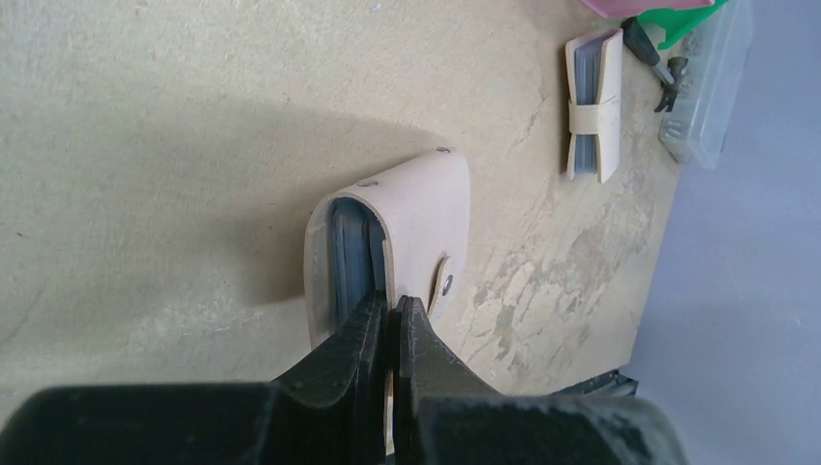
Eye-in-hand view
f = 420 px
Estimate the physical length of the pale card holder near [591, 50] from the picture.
Approximately 103 mm
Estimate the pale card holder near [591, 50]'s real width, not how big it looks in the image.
Approximately 39 mm
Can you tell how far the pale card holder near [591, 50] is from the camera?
Approximately 294 mm
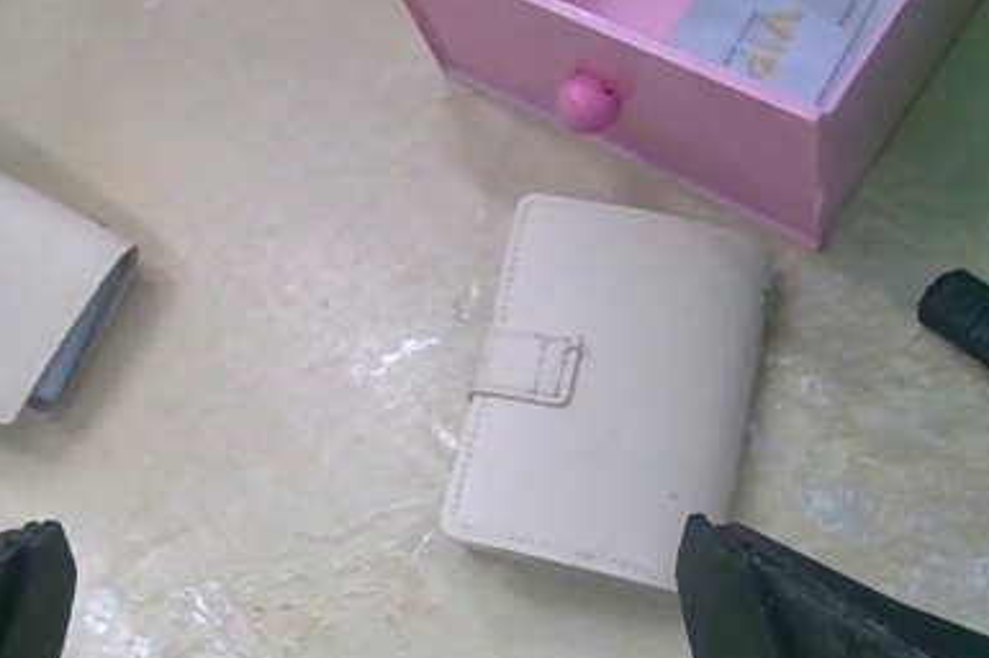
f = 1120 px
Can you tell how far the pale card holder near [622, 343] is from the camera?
Approximately 311 mm
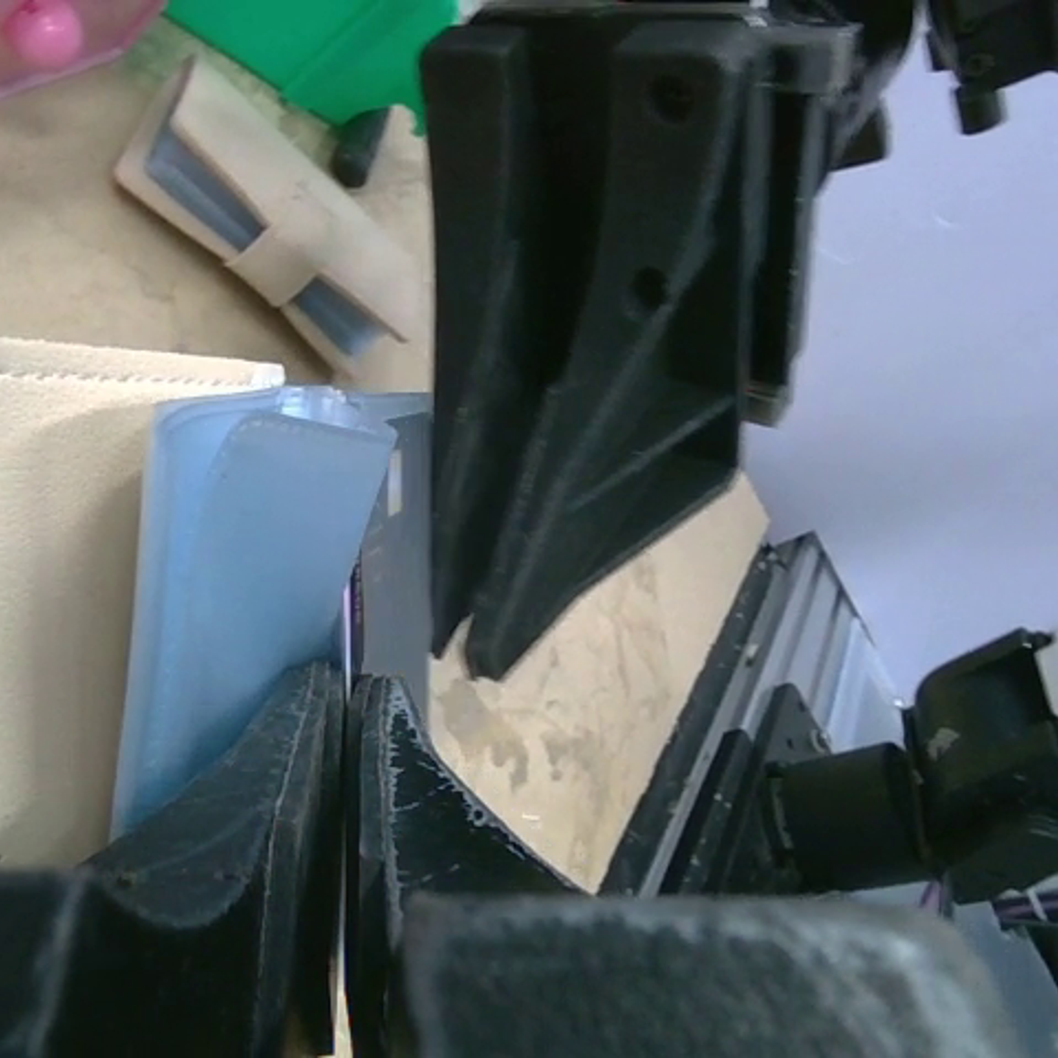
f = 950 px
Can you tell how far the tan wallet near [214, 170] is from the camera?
Approximately 285 mm
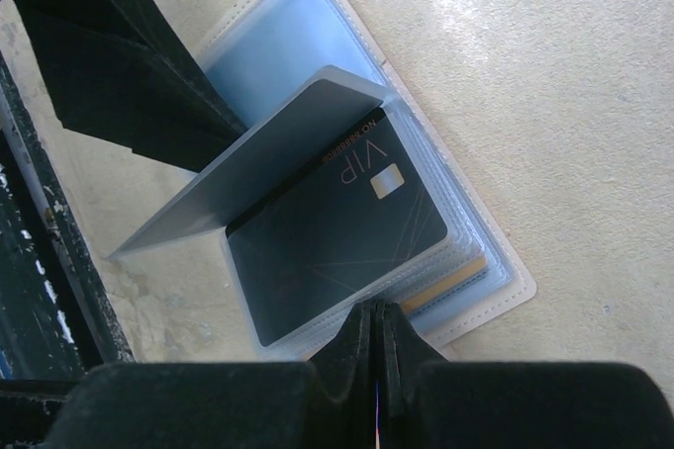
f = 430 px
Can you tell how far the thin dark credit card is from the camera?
Approximately 149 mm
